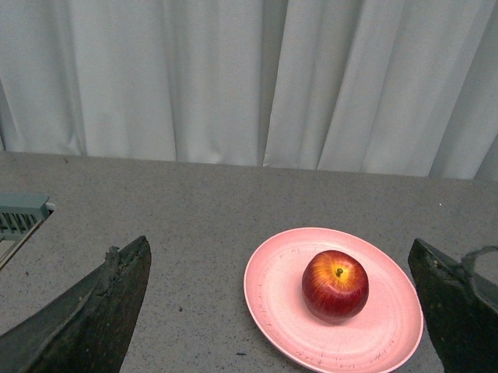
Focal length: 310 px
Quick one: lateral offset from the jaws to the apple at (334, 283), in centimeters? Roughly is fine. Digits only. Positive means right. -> +9
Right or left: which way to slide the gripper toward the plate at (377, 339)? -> right
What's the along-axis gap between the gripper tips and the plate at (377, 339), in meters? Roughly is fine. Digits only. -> 0.15
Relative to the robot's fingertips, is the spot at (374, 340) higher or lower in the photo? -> lower
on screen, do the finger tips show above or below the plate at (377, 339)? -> above
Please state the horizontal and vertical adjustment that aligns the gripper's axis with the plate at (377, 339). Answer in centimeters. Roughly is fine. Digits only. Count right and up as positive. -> (+14, -27)
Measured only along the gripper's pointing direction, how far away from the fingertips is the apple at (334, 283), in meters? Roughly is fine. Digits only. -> 0.17
